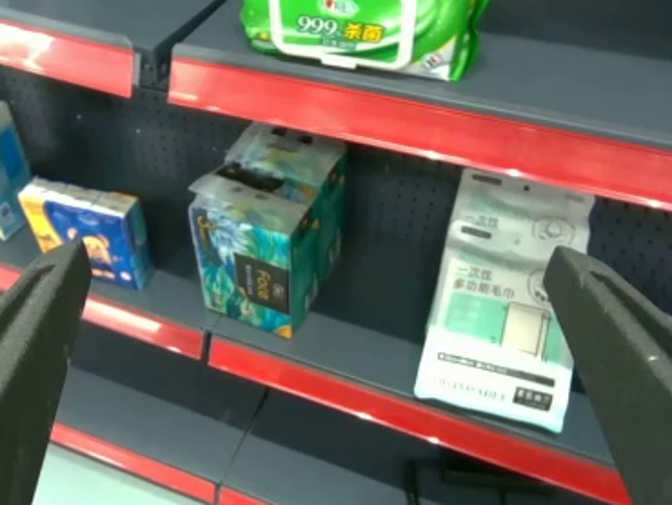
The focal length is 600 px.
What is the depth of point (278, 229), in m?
0.644
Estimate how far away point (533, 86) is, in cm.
46.1
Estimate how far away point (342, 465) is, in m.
1.005
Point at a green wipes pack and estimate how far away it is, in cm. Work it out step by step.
Position in the image: (347, 9)
Edges: (242, 17), (478, 17)
Size in the image = 478 − 242 = 236 px
Actual size ≈ 18.1 cm
Depth = focal length × actual size ÷ size in the image = 600 × 18.1 ÷ 236 = 46.0 cm
